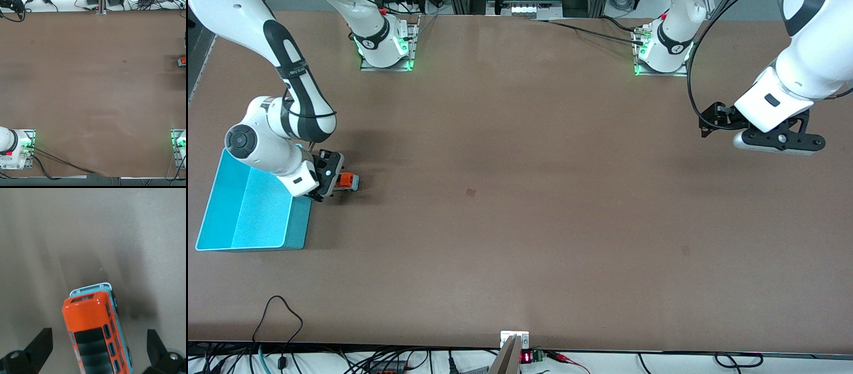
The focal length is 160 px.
Q: How far to the side of the end effector does the bus near (96,336) lie (centimetres)?
A: 0.3 cm to the left
